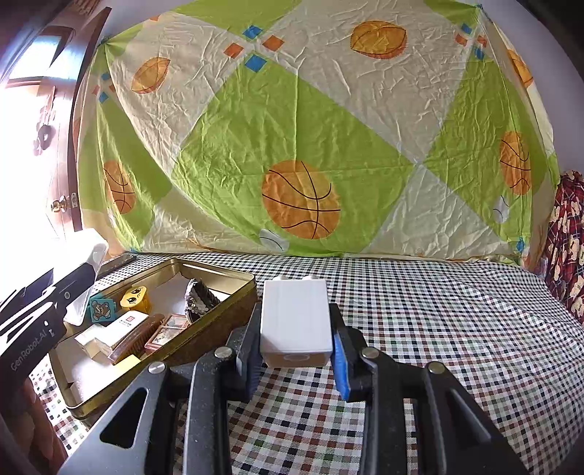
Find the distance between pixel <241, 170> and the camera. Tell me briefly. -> Approximately 16.7 inches.
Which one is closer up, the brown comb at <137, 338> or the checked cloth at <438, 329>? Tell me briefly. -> It's the brown comb.
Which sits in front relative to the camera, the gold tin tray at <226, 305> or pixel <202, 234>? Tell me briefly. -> The gold tin tray at <226, 305> is nearer.
